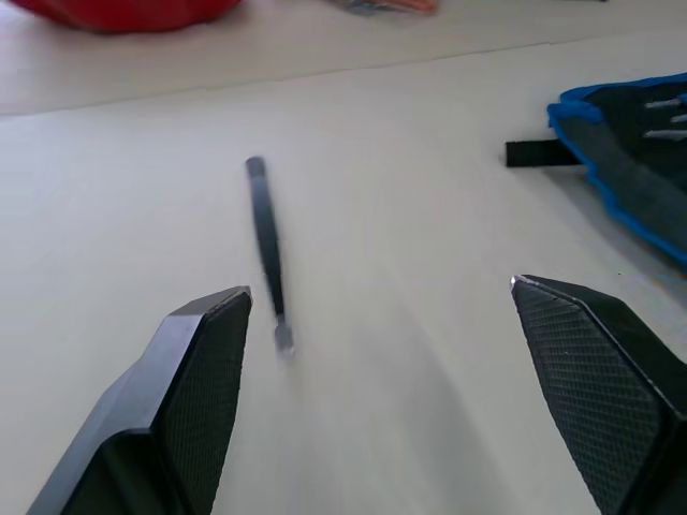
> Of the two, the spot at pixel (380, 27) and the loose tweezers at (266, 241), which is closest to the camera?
The loose tweezers at (266, 241)
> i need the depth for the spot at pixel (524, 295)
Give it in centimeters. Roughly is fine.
10 cm
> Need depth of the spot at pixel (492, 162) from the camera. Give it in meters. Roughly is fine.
0.21 m
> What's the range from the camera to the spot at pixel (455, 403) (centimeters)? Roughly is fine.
13 cm
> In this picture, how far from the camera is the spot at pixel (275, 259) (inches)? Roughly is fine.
6 in
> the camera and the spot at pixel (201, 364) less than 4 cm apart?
No
